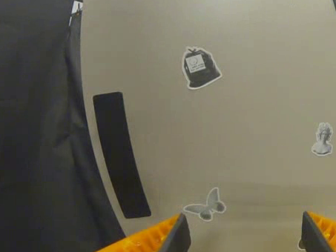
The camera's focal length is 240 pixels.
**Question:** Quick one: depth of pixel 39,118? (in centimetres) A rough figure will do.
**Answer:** 90 cm

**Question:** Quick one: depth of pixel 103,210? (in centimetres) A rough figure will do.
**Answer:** 97 cm

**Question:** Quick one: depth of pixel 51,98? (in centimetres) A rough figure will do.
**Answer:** 97 cm

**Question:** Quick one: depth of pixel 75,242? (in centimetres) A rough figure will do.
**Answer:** 84 cm

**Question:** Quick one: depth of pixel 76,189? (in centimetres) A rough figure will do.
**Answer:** 95 cm

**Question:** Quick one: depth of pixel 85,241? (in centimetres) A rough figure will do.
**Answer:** 88 cm

